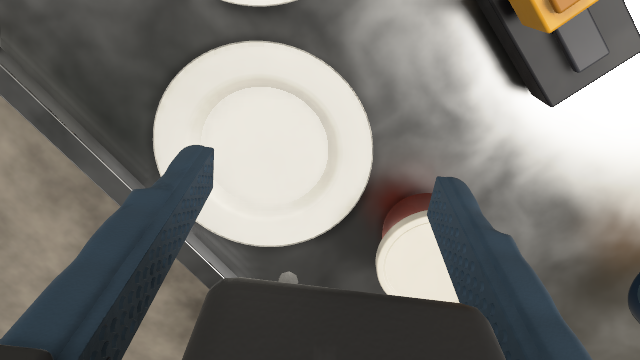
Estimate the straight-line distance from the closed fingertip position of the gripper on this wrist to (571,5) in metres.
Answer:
0.17

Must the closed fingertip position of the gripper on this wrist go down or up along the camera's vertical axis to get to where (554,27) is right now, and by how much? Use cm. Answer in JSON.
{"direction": "up", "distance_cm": 8.2}

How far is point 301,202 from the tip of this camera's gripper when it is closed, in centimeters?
20.9

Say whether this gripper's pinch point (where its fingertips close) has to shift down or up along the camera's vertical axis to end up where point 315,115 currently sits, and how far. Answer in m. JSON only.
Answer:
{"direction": "up", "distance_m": 0.050}

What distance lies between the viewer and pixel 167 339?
166.8cm

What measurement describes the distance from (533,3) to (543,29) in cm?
1.7

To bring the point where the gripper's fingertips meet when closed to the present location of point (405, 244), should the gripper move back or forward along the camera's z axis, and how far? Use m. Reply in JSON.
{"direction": "forward", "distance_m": 0.169}

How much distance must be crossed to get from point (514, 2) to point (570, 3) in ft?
0.12

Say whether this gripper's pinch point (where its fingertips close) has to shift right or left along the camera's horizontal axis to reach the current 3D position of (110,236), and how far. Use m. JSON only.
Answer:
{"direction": "left", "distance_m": 0.050}

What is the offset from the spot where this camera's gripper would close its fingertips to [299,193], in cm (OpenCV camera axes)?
(-1.8, 1.1, 20.8)

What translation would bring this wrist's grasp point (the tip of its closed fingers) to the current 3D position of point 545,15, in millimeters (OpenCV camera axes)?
(118, -88, 72)

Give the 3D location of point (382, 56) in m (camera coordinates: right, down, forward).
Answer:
(0.046, -0.090, 0.332)

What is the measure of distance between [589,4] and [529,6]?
0.03m

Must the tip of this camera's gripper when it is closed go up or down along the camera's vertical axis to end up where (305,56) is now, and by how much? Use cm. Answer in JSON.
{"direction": "up", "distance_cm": 8.7}

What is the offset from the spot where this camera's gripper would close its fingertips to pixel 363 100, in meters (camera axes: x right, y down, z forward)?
(0.032, -0.061, 0.178)

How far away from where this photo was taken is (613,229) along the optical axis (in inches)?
15.33

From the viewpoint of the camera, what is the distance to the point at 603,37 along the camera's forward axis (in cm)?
28.9

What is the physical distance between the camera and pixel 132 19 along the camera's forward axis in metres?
0.33

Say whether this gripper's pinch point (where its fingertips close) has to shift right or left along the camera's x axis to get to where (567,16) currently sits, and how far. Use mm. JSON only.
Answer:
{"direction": "right", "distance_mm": 130}

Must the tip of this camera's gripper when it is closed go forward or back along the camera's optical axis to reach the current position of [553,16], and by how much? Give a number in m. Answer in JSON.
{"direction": "forward", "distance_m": 0.072}
